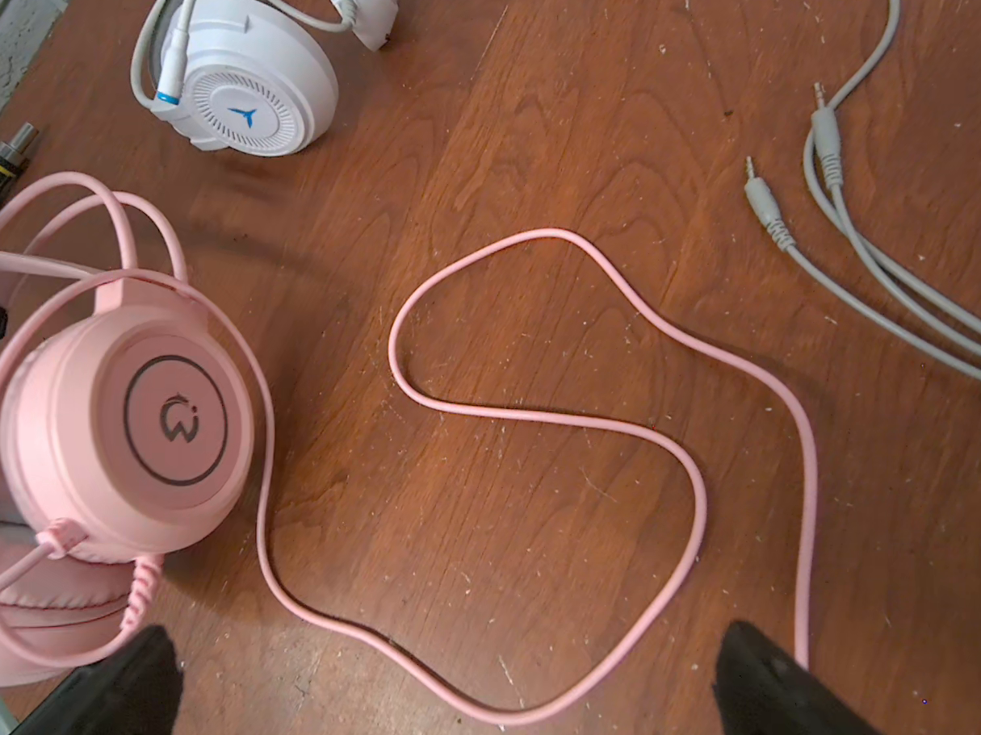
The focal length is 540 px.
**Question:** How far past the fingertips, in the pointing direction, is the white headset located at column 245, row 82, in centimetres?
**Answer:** 27.0

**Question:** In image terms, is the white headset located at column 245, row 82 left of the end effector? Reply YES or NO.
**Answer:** YES

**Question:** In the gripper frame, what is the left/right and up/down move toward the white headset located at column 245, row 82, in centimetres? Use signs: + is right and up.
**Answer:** (-10.5, 7.3)

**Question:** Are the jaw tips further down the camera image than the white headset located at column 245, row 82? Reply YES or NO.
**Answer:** YES

